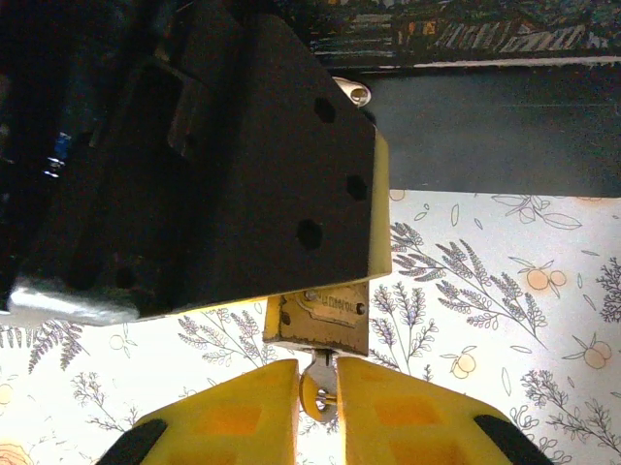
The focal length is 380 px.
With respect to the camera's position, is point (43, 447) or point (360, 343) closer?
point (360, 343)

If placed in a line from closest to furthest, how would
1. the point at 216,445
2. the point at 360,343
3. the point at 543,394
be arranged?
1. the point at 216,445
2. the point at 360,343
3. the point at 543,394

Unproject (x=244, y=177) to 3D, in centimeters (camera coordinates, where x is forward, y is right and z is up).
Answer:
(6.3, -1.2, 0.9)

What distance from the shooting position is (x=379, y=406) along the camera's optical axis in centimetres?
6.9

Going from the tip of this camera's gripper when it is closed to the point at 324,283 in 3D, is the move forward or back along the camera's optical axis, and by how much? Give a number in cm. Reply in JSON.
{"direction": "back", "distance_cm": 2.4}

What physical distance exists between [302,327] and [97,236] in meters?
0.05

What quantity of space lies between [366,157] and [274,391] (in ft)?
0.17

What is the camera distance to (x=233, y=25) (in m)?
0.07

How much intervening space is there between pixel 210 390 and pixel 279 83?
0.06 meters

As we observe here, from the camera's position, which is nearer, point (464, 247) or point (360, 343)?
point (360, 343)

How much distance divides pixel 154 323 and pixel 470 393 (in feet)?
0.57

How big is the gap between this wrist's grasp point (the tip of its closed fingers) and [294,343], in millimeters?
11

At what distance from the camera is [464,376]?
197 mm

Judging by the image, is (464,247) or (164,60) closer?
(164,60)

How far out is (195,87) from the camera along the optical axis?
0.218 feet

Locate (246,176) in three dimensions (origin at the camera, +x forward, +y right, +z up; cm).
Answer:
(6.4, -1.1, 0.9)

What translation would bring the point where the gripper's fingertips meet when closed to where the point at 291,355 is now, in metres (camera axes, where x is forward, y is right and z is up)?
(0.110, -0.013, -0.031)

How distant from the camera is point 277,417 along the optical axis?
0.210 ft

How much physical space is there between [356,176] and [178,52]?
0.04 meters

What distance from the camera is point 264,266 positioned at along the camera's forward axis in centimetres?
6.2

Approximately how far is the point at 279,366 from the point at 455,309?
148mm

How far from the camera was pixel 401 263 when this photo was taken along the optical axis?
0.21 meters

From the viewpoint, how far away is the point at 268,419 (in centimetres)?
6.3

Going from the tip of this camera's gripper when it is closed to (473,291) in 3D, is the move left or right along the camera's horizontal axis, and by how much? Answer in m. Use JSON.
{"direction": "right", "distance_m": 0.086}

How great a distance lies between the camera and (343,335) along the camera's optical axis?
0.320ft

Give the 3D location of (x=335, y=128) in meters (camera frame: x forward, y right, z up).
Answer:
(0.080, 0.005, 0.022)

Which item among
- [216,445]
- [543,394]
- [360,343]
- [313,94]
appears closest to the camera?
[216,445]
